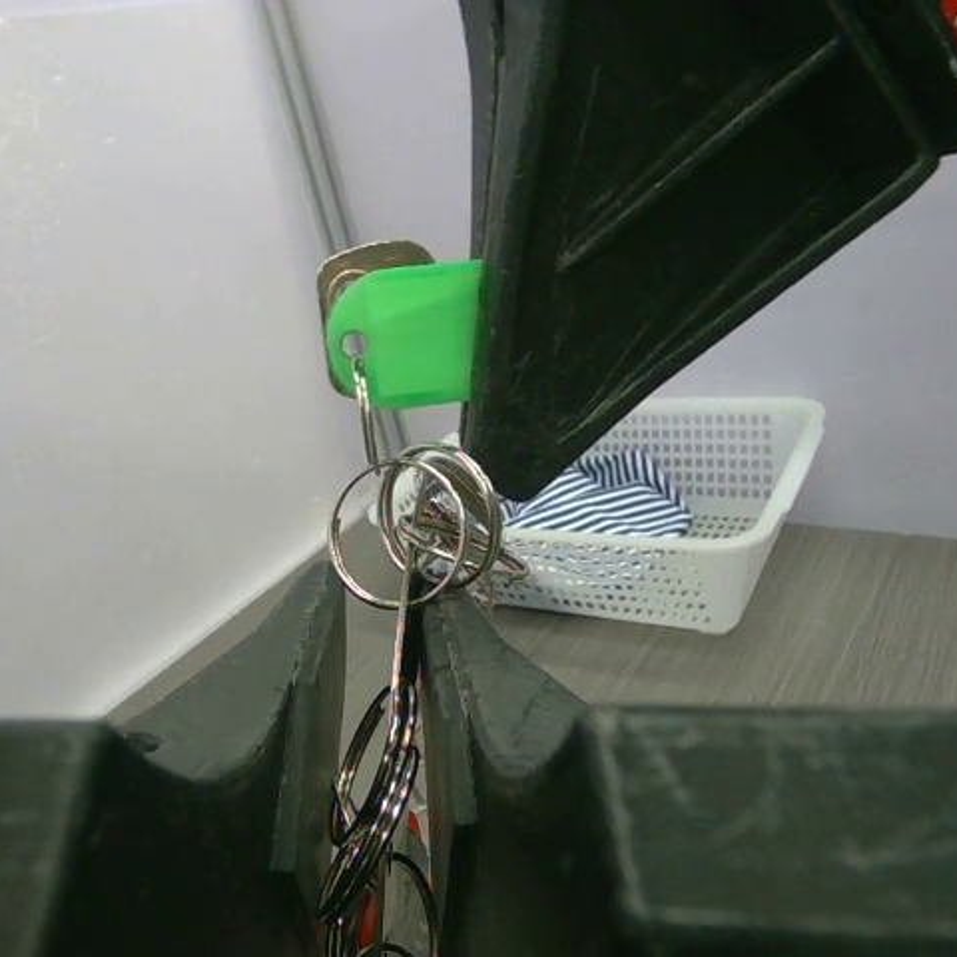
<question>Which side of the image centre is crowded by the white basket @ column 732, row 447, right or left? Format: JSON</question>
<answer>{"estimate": "right"}</answer>
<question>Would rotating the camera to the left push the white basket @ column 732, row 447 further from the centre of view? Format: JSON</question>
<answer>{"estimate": "yes"}</answer>
